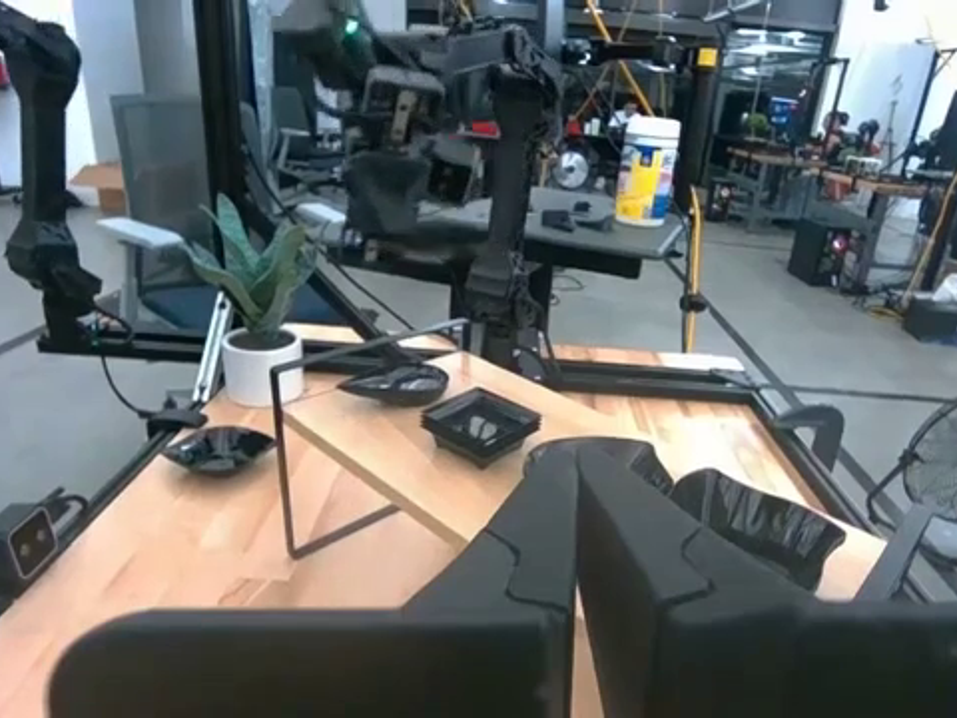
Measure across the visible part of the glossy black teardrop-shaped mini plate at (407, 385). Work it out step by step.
True span ≈ 8.2 cm
Edge pixels: (341, 384), (447, 384)
Span in the image = 447 - 341 = 106 px
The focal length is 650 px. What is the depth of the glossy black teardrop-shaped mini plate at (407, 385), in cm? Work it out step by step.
Depth = focal length × true span / span in the image = 650 × 8.2 / 106 = 50.3 cm
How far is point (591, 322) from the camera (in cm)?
345.0
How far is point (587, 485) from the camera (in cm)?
8.9
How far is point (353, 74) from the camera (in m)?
0.53
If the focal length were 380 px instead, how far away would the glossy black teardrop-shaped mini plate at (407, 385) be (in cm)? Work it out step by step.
Depth = focal length × true span / span in the image = 380 × 8.2 / 106 = 29.4 cm
